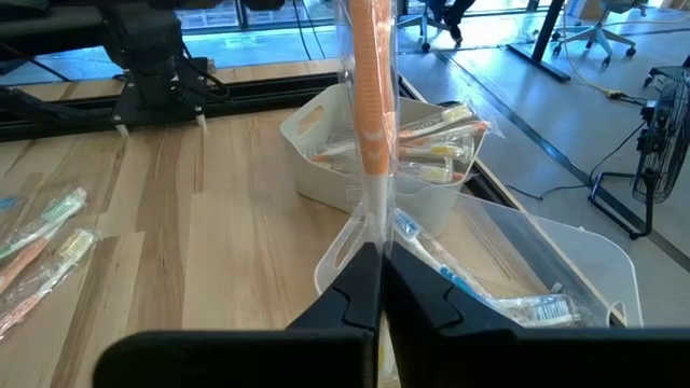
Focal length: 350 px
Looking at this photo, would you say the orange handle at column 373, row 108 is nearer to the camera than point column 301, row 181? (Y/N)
Y

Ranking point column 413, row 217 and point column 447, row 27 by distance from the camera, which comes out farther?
Point column 447, row 27

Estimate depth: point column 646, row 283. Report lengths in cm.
132.0 cm

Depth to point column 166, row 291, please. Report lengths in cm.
30.8 cm

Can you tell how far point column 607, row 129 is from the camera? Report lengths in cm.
216.2 cm

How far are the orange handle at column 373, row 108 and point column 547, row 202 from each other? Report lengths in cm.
180.9 cm

